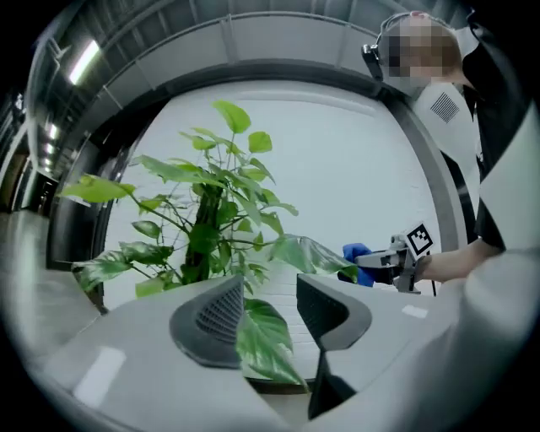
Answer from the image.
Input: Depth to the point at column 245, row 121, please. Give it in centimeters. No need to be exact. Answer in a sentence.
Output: In this image, the depth of the point at column 245, row 121 is roughly 31cm.
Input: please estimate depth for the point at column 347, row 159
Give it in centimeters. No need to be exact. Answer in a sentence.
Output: The camera is separated from the point at column 347, row 159 by 90cm.
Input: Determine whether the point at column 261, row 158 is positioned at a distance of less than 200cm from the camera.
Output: Yes.
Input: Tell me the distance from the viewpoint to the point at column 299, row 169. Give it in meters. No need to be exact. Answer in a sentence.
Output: Looking through the camera, the point at column 299, row 169 is about 0.88m away.
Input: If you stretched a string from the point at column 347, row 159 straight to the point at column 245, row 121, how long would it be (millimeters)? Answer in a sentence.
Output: distance from the point at column 347, row 159 to the point at column 245, row 121 is roughly 933mm
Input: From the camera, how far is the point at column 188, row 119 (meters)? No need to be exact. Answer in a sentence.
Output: Relative to the camera, the point at column 188, row 119 sits at a depth of 1.13m.
